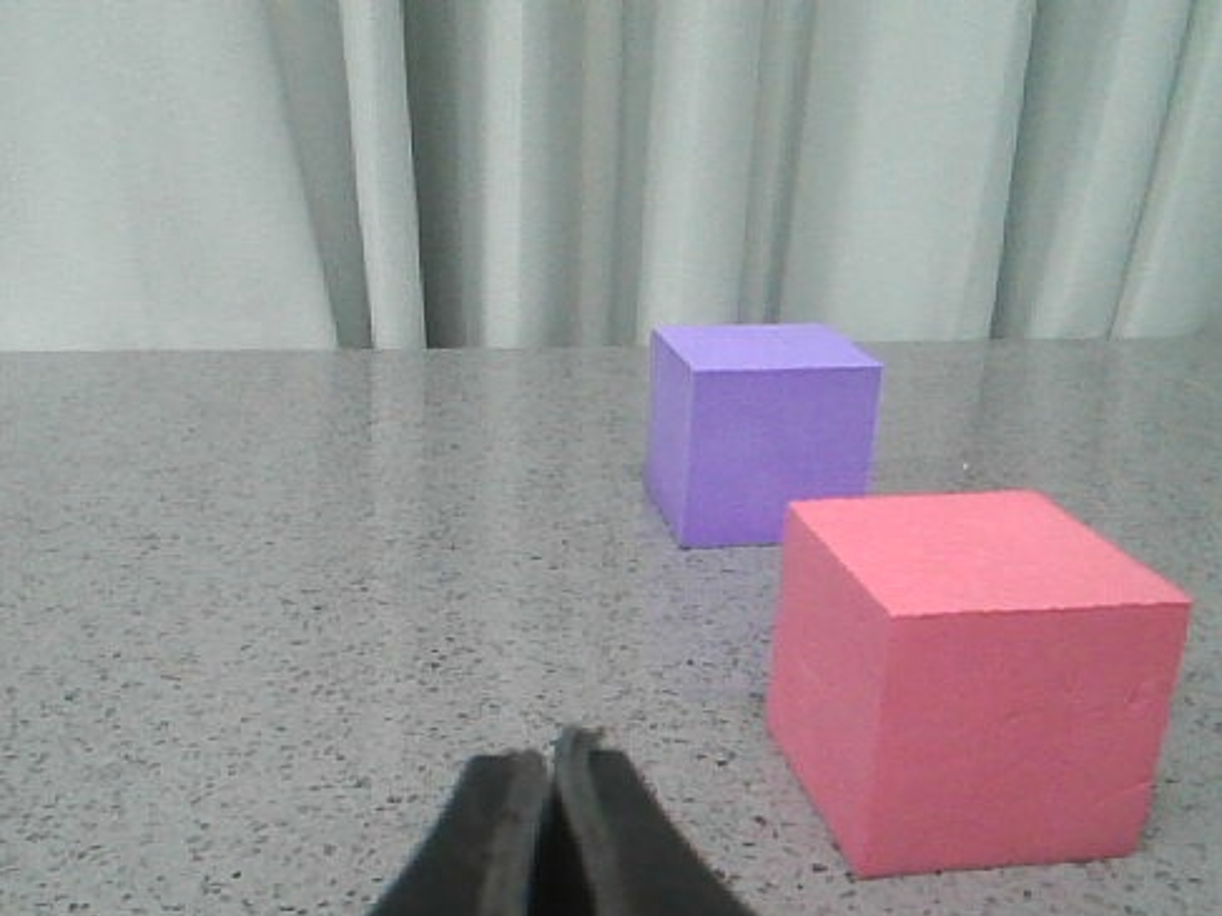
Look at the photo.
(1) Is the width of the purple cube at (764, 425) above 5 cm?
Solution: yes
(2) So how far away from us is the purple cube at (764, 425) in this picture? Use cm.
Solution: 38.5
(3) Determine the distance from the pink-red cube at (969, 673) to the purple cube at (764, 425). Use cm.
Solution: 16.7
(4) How far back from the lens is the pink-red cube at (969, 673)? Use cm.
Solution: 23.1
